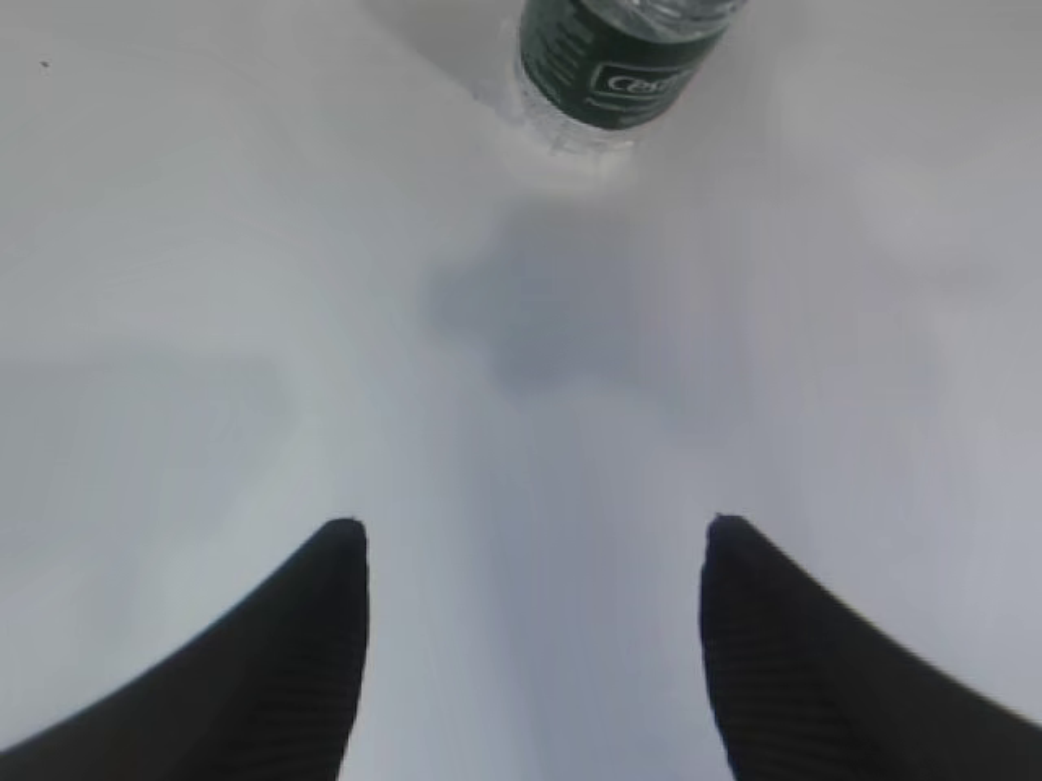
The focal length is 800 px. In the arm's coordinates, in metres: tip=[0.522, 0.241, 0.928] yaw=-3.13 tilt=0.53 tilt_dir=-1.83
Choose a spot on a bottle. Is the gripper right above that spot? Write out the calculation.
Bottle: at (603, 65)
Going straight down, the gripper lands at: (466, 524)
Gap right in the picture ≈ 0.028 m
Gap up in the picture ≈ 0.117 m
Picture right, in the arm's axes = (cos(yaw), sin(yaw)) = (cos(-3.13), sin(-3.13)) = (-1.000, -0.012)
Picture up, in the arm's axes = (-sin(yaw), cos(yaw)) = (0.012, -1.000)
Move = gap right × picture right + gap up × picture up = 0.028 × (-1.000, -0.012) + 0.117 × (0.012, -1.000) = (-0.027, -0.117) m
New position = tip + move = (0.522, 0.241) + (-0.027, -0.117) = (0.495, 0.124) m
Distance to move = √((-0.027)² + (-0.117)²) = 0.120 m
Lined up (within 0.02 m)? 0.120 ≥ 0.02, so no
